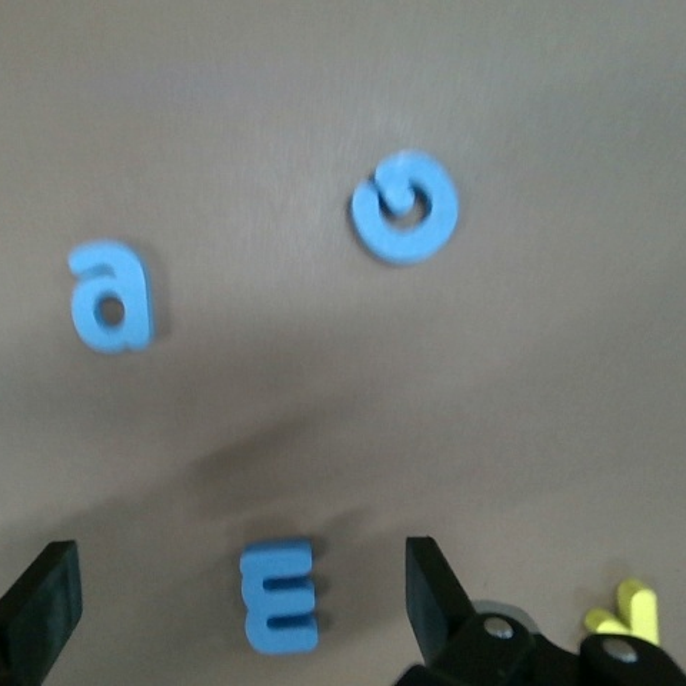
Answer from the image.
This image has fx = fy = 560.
How far must you still advance to be level with the yellow letter at <645, 615>? The forward distance from the fingertips along the gripper's axis to the yellow letter at <645, 615> is 17 mm.
Tell me the horizontal and vertical moves to align the end effector with the yellow letter at <645, 615>. For the TCP to aim directly at the yellow letter at <645, 615>, the required in-plane correction is 135 mm right and 35 mm down.
